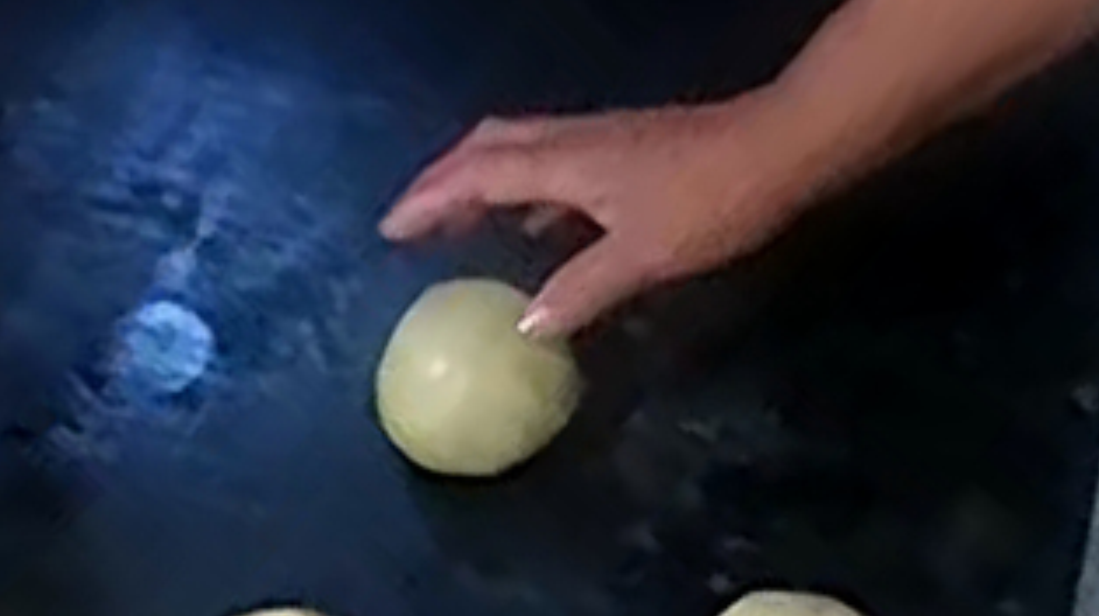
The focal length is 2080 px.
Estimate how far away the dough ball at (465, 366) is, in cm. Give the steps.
Edge pixels: (373, 383), (582, 382)
Actual size ≈ 8.2 cm
Size in the image = √((582 − 373)² + (383 − 382)²) = 209 px
Depth = focal length × actual size ÷ size in the image = 2080 × 8.2 ÷ 209 = 81.6 cm
